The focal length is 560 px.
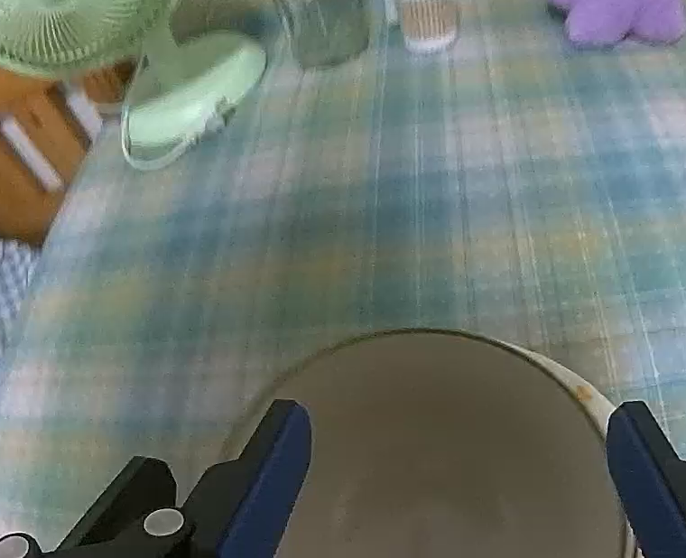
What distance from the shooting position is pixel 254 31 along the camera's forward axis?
1.974 ft

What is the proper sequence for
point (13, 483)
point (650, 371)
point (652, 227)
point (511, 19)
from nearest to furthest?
point (650, 371) → point (652, 227) → point (13, 483) → point (511, 19)

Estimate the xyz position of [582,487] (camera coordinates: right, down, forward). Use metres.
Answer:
(0.069, 0.063, 0.146)

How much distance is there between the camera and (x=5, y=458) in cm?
37.1

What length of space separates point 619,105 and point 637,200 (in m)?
0.106

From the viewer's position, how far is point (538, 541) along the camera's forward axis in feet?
0.494

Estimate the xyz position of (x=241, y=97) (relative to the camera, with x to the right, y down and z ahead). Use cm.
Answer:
(-10.6, -17.8, 52.9)

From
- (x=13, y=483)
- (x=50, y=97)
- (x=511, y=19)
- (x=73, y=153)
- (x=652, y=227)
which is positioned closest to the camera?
(x=652, y=227)

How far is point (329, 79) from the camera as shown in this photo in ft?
1.669

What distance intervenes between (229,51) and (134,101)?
4.61 inches

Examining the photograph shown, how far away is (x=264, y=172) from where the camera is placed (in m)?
0.455

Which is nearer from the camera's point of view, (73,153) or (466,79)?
(466,79)

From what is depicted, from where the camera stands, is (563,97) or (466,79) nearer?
(563,97)

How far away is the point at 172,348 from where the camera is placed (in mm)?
380

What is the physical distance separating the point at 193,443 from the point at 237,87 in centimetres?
35.1

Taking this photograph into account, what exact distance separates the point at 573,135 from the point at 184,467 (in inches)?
14.18

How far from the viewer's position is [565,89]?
418mm

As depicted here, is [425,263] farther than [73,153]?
No

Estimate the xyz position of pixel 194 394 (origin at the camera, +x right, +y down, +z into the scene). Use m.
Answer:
(-0.100, 0.074, 0.353)

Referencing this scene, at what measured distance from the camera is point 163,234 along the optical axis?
450 mm

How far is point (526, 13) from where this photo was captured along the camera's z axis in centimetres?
49.8

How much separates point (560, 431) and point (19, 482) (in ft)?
1.284

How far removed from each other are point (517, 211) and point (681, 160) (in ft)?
0.442
